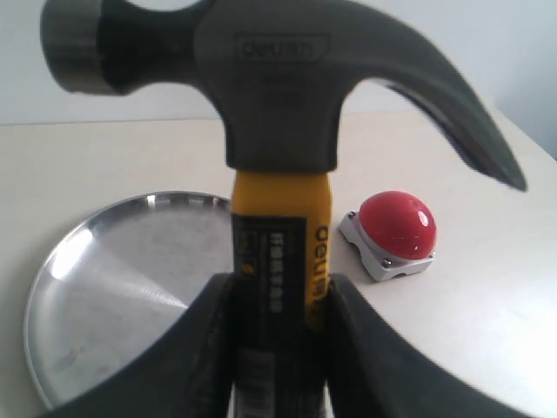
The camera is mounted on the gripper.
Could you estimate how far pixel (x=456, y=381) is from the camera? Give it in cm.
7 centimeters

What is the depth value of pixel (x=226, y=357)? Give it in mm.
95 millimeters

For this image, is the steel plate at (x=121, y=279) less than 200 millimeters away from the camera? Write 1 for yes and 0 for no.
0

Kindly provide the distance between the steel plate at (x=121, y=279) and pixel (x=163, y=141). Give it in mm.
207 millimeters

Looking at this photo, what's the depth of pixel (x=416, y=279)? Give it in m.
0.50 meters

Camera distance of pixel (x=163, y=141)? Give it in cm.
54 centimeters

